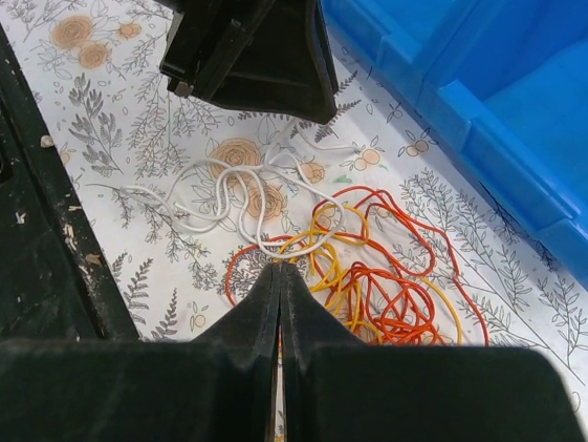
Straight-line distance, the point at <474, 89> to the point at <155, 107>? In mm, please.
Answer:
Somewhere around 237 millimetres.
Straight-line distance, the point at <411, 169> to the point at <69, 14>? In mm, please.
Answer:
Somewhere around 345 millimetres.
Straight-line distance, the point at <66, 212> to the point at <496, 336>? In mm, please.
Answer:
Somewhere around 314 millimetres.
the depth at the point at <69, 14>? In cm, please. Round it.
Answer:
38 centimetres or so.
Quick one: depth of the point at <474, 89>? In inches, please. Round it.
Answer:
Roughly 11 inches from the viewpoint.
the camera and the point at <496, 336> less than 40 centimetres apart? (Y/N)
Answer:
Y.
